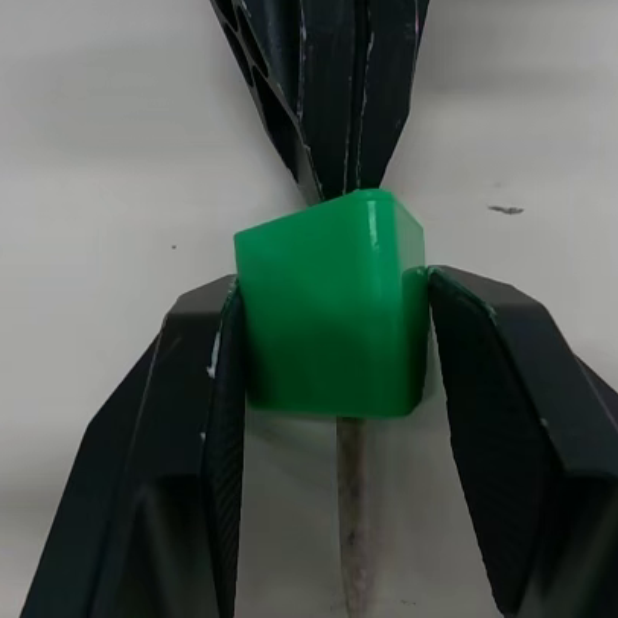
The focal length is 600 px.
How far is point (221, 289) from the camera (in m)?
0.09
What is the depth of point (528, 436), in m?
0.06
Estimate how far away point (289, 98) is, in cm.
8.9
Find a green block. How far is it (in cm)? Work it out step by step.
Location: (331, 274)
Opposite edges: (325, 203), (342, 416)
Apparent size = √((342 - 325)² + (416 - 203)²) = 214 px
True size ≈ 2.9 cm
Depth = focal length · true size / apparent size = 600 · 2.9 / 214 = 8.1 cm
